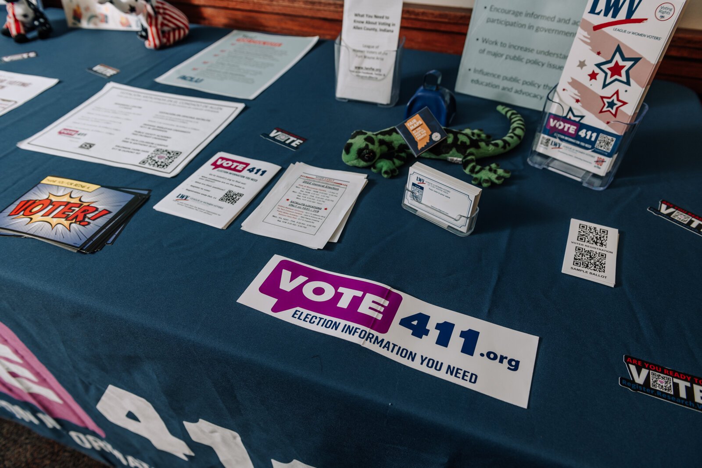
What's your best estimate of how long the vote 411 flyer at pixel 399,327 is? In centimeters, please. A rough figure will do. Tell me briefly.
Answer: around 26 cm
At what distance from the camera does the green stuffed lizard toy appear? In centimeters, please. A rough figure will do. Tell me briefly.
Answer: Estimated at 64 cm.
How much does the white flyer with text at pixel 135,129 measure along its longest side? In centimeters, please. A rough figure will do. Tell me briefly.
Answer: Maybe 30 cm.
